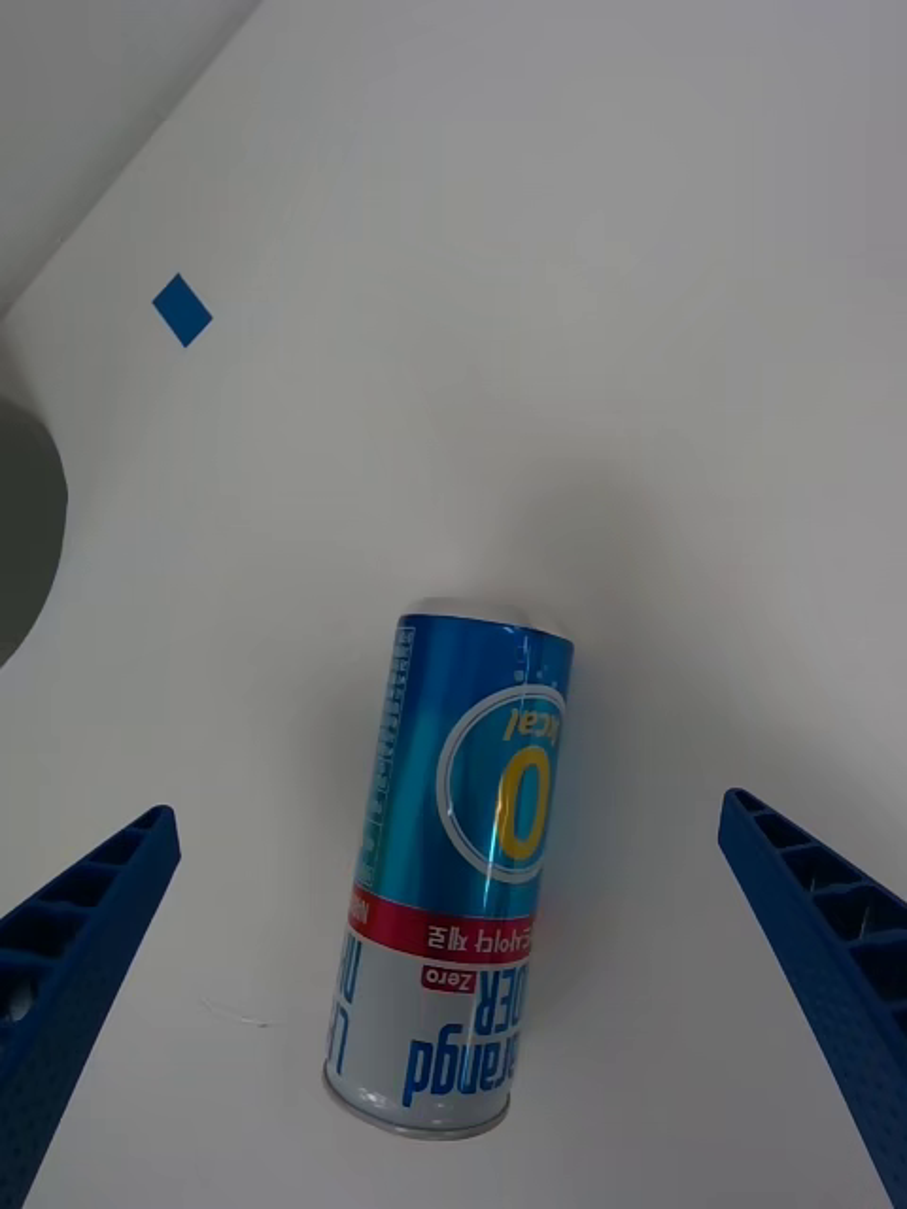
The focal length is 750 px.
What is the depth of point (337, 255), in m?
0.31
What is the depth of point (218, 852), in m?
0.27
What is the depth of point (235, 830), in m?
0.27
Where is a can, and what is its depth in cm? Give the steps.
Pixel: (465, 851)
Opposite edges: (408, 1134), (489, 619)
Size in the image = √((489 − 408)² + (1134 − 619)²) = 521 px
Physical size ≈ 12.8 cm
Distance = focal length × physical size / size in the image = 750 × 12.8 / 521 = 18.4 cm
